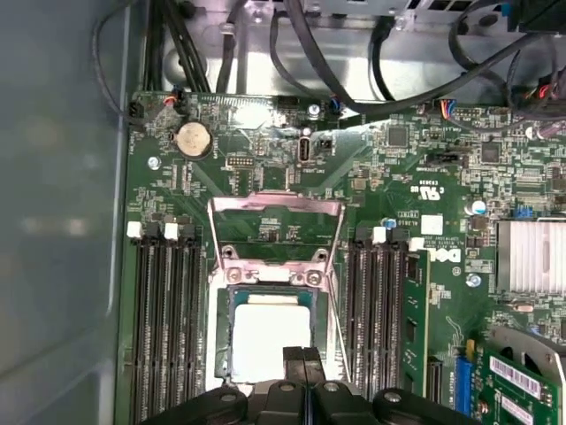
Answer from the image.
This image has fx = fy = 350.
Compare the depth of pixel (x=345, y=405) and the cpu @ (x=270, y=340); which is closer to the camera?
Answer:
Pixel (x=345, y=405).
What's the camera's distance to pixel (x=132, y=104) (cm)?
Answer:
20.1 cm.
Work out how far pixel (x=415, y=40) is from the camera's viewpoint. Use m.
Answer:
0.230 m.
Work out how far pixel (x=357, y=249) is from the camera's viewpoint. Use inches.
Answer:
8.1 in.
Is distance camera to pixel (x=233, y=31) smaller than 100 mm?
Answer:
No.
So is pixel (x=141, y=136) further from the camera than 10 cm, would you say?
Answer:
Yes.
